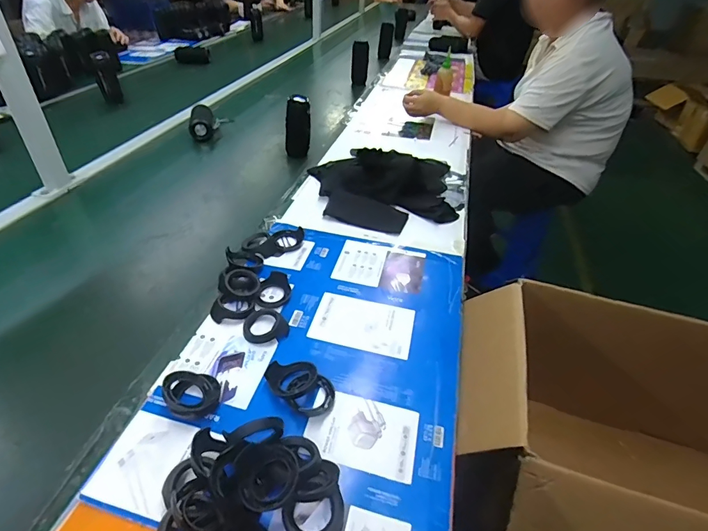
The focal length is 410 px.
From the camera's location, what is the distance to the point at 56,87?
1461 mm

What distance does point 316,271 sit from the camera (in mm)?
718

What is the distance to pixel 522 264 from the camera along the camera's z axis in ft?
5.448

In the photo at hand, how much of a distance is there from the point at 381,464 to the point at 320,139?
1.003 metres

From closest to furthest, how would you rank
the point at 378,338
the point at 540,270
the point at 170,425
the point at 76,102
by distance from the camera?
1. the point at 170,425
2. the point at 378,338
3. the point at 76,102
4. the point at 540,270

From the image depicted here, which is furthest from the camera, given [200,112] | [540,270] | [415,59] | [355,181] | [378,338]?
[415,59]

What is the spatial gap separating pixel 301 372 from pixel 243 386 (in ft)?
0.252

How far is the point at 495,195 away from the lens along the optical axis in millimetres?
1588

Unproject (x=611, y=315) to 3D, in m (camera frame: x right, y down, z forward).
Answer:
(0.479, 0.093, 0.791)

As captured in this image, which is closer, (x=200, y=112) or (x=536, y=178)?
(x=200, y=112)

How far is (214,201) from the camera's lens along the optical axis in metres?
0.906

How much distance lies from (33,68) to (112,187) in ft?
2.500

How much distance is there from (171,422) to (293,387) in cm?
15.0

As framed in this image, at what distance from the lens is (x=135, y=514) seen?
1.306 ft

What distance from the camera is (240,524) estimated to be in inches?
14.95

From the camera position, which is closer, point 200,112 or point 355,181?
point 355,181

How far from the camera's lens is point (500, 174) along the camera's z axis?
60.44 inches

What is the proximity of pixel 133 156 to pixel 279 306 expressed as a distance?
2.426 feet

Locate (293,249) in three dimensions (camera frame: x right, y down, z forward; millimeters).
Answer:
(-114, -31, 762)

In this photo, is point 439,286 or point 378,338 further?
point 439,286

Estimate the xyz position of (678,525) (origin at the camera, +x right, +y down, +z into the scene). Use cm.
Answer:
(38.3, 30.8, 50.6)

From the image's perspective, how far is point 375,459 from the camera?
0.465m

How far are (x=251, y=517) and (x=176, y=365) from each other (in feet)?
0.765
